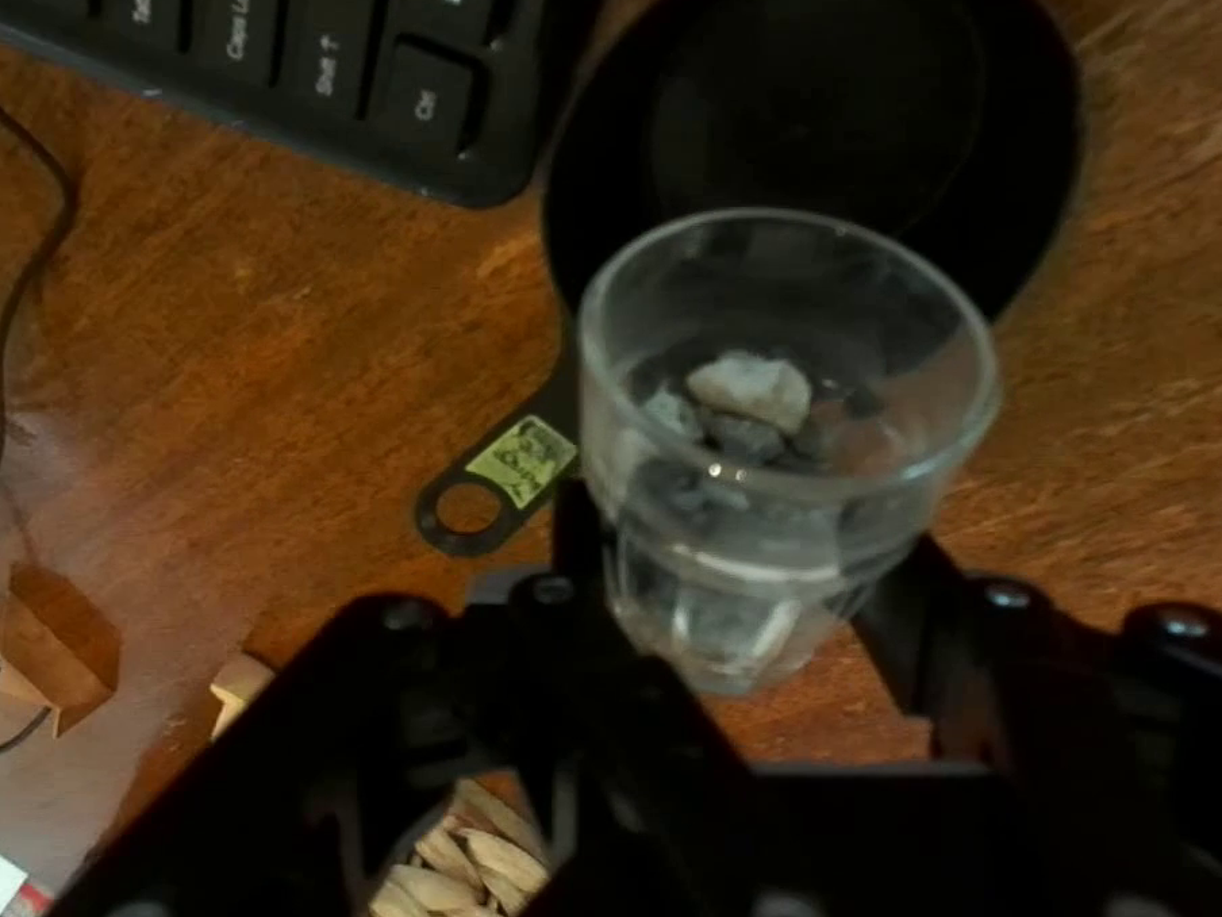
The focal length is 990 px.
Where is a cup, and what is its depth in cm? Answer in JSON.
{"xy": [791, 364], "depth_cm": 15.1}
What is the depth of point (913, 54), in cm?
18.0
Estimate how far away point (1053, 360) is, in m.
0.212
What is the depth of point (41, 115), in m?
0.247
